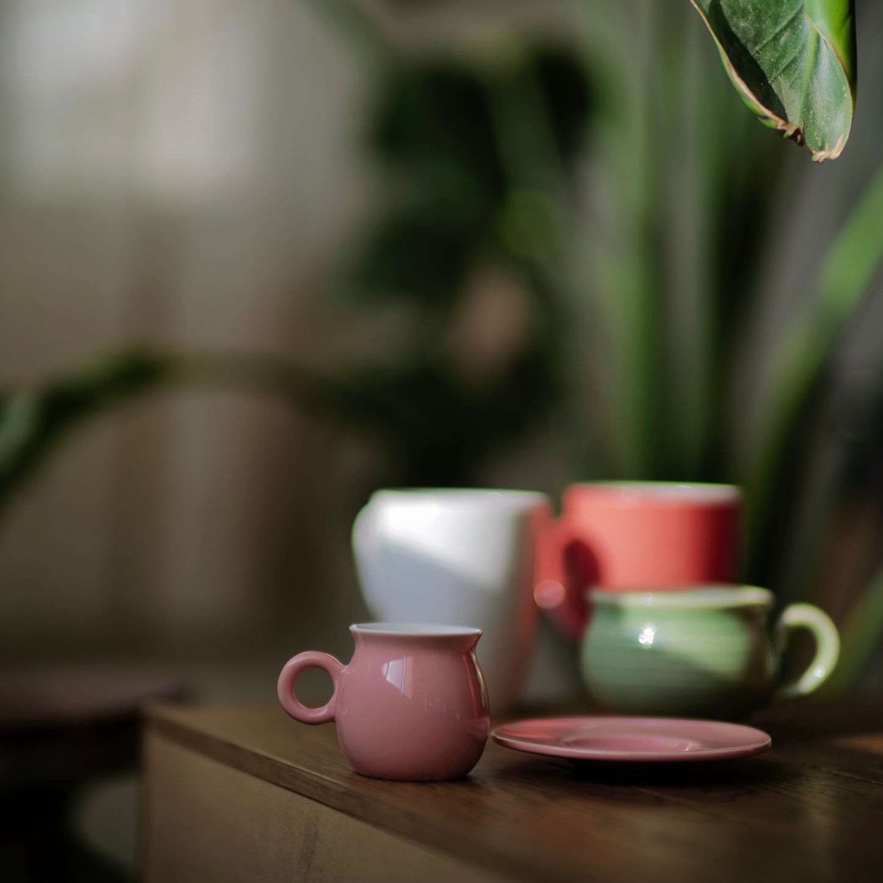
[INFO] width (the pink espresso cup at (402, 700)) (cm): 8.5
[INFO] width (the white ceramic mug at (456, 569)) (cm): 10.8
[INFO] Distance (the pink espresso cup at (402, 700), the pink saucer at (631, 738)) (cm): 11.4
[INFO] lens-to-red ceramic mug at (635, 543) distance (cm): 88.9
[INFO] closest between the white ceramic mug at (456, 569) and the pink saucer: pink saucer
